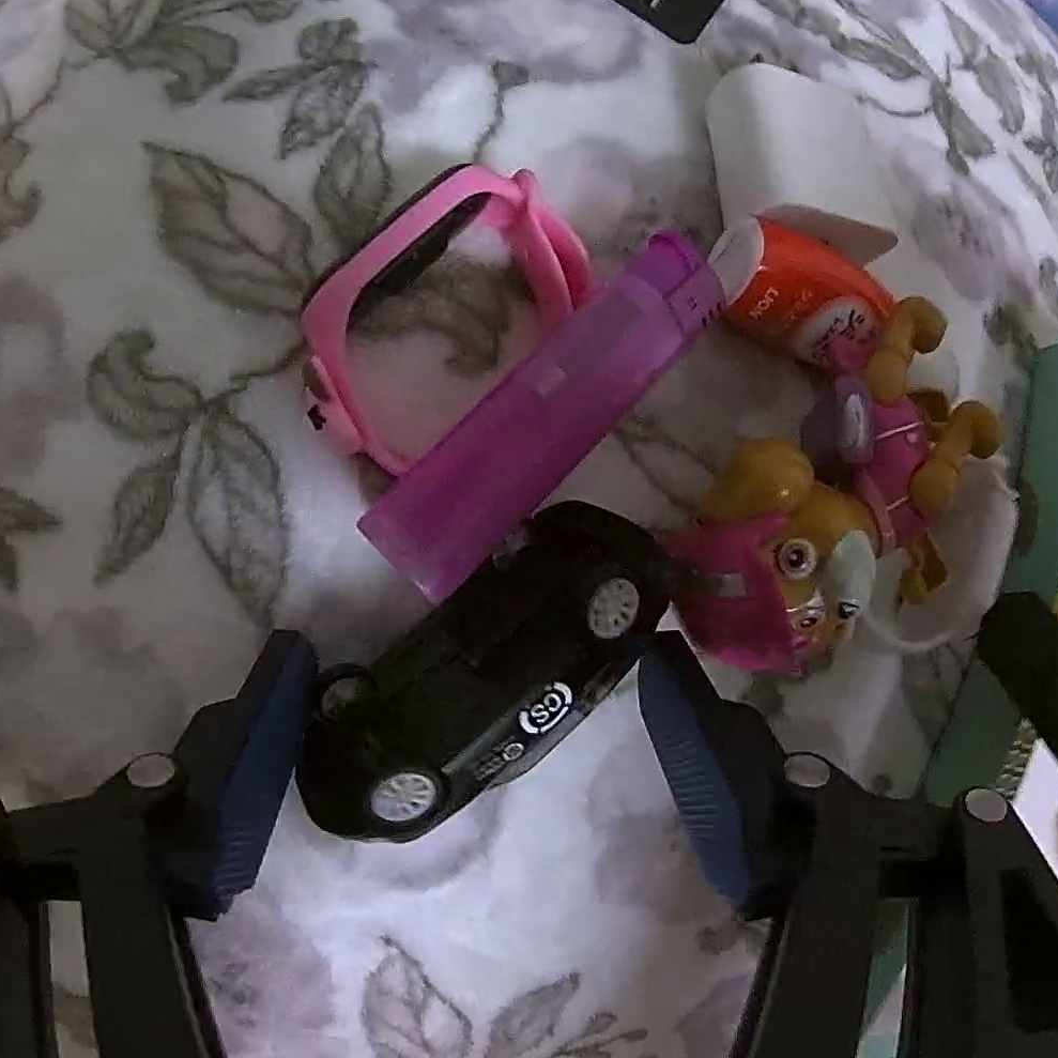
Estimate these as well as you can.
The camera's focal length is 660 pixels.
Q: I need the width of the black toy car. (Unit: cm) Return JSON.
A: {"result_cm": 3.1}
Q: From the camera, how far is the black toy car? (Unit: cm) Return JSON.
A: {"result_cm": 9.7}
